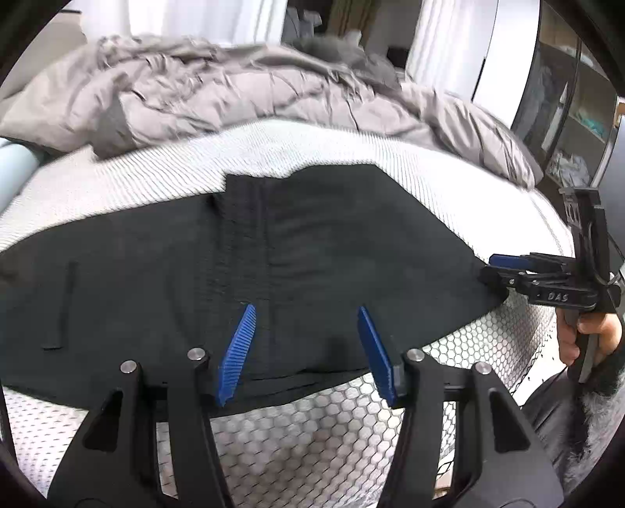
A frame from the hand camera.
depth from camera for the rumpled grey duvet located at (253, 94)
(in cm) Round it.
Estimated at 57 cm.
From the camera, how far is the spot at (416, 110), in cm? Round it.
Roughly 72 cm.
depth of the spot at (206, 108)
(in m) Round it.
Depth: 0.49 m.
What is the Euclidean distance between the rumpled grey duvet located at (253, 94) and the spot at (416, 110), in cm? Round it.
Just about 58 cm.
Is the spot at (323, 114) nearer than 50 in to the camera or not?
yes
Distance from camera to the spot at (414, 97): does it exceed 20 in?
yes
